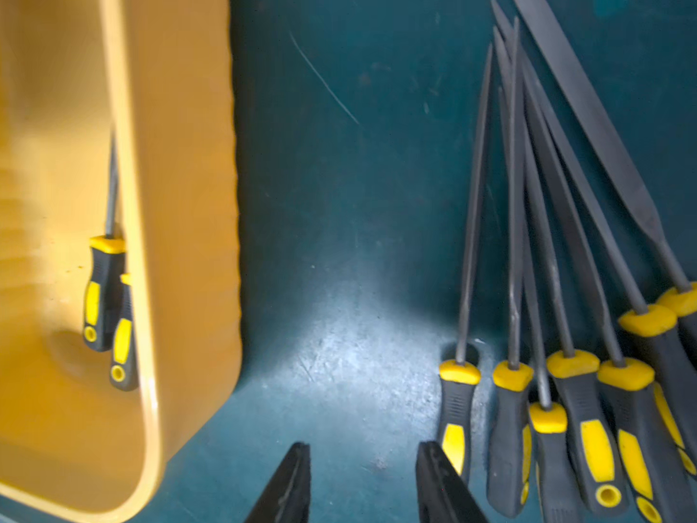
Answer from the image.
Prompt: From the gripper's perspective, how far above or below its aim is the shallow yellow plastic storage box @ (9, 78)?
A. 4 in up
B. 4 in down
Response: A.

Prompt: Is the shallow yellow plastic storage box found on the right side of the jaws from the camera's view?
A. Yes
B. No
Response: B.

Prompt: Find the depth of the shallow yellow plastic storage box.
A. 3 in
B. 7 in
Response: B.

